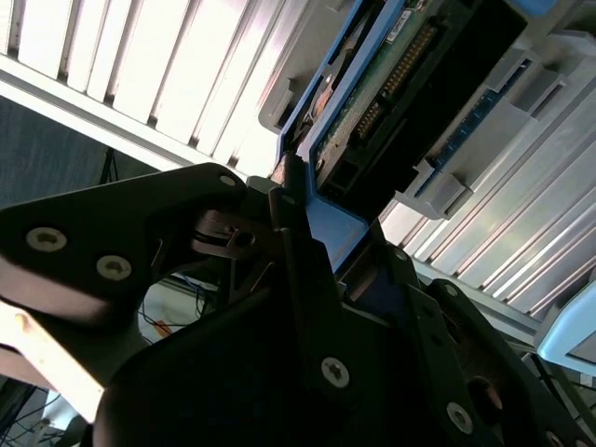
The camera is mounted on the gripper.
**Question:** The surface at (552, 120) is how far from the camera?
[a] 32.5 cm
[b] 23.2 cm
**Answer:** a

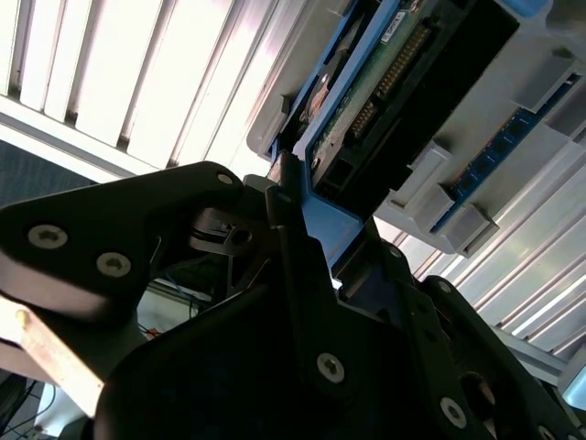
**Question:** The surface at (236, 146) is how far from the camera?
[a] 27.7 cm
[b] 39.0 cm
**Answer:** a

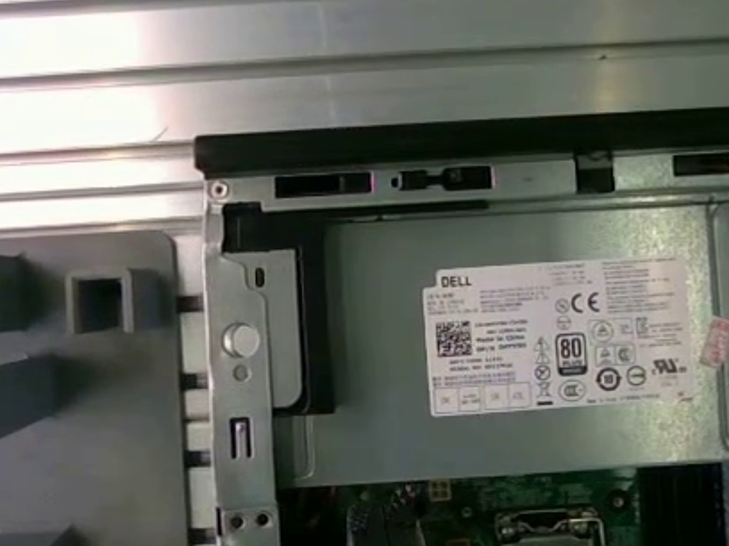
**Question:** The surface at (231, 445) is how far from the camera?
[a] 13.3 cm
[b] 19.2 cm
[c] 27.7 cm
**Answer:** b

